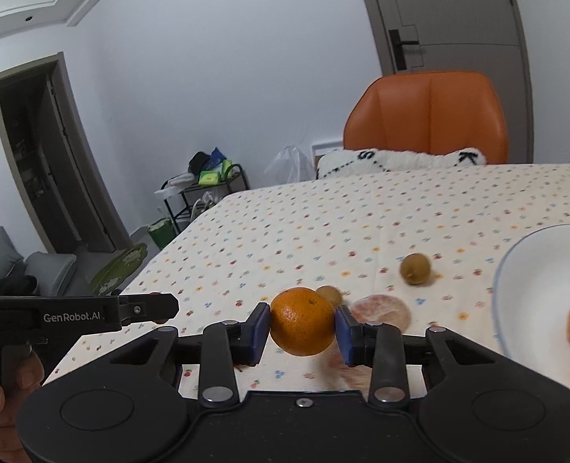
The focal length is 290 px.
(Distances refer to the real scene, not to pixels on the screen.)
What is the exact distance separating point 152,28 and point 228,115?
0.963 metres

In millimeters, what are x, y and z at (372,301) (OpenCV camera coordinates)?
(65, 52, 208)

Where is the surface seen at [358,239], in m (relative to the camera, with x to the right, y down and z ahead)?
(0.082, 0.009, 0.321)

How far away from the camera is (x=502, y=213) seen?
0.275 m

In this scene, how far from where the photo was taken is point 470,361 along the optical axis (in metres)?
0.067

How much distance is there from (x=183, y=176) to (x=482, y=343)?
203.7 cm

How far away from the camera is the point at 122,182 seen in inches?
96.78

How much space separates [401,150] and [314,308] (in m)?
0.757

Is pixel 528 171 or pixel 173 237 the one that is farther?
pixel 173 237

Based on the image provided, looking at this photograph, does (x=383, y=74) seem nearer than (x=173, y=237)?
Yes

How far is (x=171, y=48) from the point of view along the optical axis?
1.660 meters

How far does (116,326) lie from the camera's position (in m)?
0.139

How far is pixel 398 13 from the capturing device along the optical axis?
3.801ft

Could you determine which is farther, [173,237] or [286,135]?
[173,237]

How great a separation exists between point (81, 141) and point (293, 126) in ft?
6.374

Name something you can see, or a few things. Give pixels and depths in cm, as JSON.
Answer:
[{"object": "peeled pinkish fruit", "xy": [381, 313], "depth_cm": 19.9}, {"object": "white bowl", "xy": [532, 279], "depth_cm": 16.3}]

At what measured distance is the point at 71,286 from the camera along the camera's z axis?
121.1 cm

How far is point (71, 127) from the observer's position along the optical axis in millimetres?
2037
